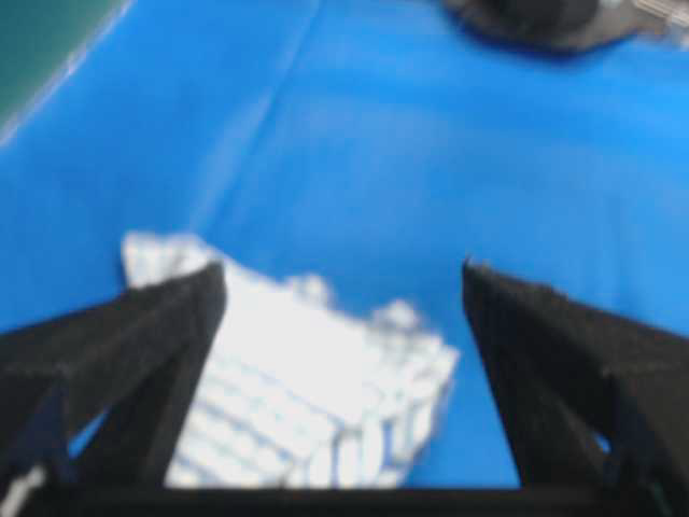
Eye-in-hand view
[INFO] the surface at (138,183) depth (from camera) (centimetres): 48
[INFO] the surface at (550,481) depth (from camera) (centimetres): 12
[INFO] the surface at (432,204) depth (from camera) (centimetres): 49
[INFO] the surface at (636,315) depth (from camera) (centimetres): 43
